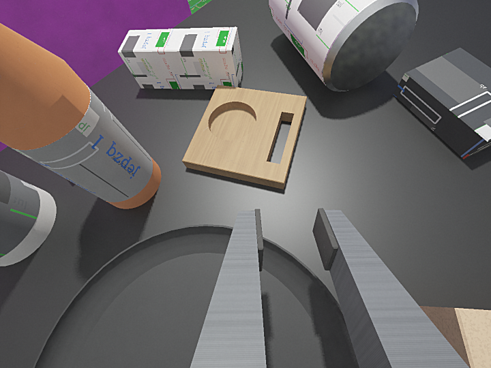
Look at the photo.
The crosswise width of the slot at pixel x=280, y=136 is 1.1cm.
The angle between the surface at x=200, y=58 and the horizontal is 90°.
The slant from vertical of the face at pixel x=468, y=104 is 90°.
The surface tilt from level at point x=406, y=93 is 90°.
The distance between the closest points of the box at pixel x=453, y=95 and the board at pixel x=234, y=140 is 7.4cm.
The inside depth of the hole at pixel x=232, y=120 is 0.8cm.
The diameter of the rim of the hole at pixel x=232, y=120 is 4.1cm.
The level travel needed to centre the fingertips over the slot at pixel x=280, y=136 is 8.3cm.
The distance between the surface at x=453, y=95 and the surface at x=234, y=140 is 16.1cm.
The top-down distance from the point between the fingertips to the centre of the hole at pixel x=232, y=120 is 11.0cm.
